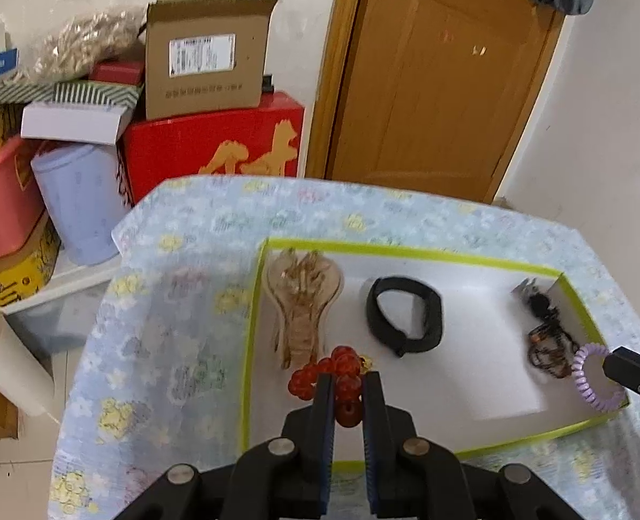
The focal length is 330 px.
- Which one's further back, pixel (x=278, y=244) or pixel (x=532, y=225)?
1: pixel (x=278, y=244)
2: pixel (x=532, y=225)
- 2
- Which one's further back, pixel (x=108, y=76) or pixel (x=261, y=37)?
1: pixel (x=261, y=37)
2: pixel (x=108, y=76)
- 1
- Which one's further back, pixel (x=221, y=296) or pixel (x=473, y=391)?
1: pixel (x=221, y=296)
2: pixel (x=473, y=391)
- 1
- What distance is pixel (x=475, y=28) from the camera at?
1: 22.7 centimetres
2: 12.4 centimetres
3: 41.6 centimetres
4: 76.2 centimetres
- 4
- Estimate the distance that separates pixel (x=108, y=76) and pixel (x=221, y=296).
1: 298.8 centimetres
2: 166.8 centimetres
3: 93.2 centimetres
4: 52.0 centimetres
- 4
- I'm wondering how far pixel (x=532, y=225) is from pixel (x=473, y=391).
1: 14.8 centimetres
2: 30.5 centimetres
3: 7.1 centimetres
- 2
